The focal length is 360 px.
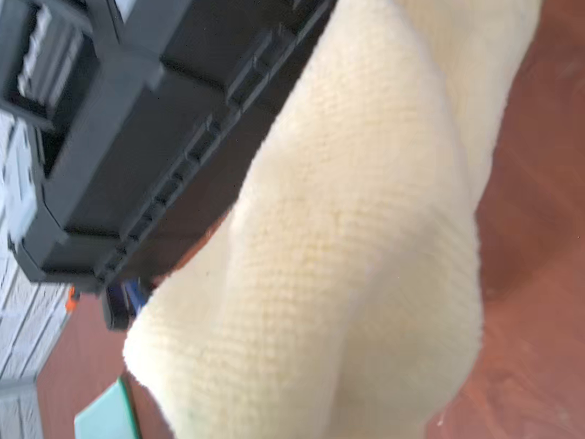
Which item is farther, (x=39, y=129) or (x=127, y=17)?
(x=39, y=129)

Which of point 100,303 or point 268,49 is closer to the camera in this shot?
point 268,49

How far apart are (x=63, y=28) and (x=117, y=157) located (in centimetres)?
12.5

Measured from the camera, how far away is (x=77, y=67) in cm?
29.6

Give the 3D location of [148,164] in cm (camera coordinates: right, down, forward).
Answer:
(-12.0, -4.2, 29.1)

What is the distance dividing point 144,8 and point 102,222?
0.188 m

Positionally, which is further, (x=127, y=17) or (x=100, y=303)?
(x=100, y=303)

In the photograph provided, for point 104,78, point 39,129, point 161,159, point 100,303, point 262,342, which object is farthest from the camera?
point 100,303

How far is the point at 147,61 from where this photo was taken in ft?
0.740

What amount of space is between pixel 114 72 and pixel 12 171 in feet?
0.792

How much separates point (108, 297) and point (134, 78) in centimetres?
34.9

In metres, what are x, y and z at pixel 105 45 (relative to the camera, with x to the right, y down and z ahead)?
(-0.128, -0.110, 0.238)

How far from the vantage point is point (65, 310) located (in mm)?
747

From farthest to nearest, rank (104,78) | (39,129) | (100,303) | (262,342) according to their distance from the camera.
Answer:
(100,303), (39,129), (104,78), (262,342)

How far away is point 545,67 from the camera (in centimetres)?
24.0

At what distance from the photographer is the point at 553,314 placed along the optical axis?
0.749ft

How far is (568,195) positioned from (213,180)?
265 mm

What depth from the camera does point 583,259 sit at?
8.74 inches

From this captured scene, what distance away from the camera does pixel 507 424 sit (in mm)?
239

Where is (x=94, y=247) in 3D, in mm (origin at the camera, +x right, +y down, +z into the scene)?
(-200, 26, 349)

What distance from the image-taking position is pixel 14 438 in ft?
2.593

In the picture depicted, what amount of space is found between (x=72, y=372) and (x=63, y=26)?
64.0 cm

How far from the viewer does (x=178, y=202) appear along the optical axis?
346mm
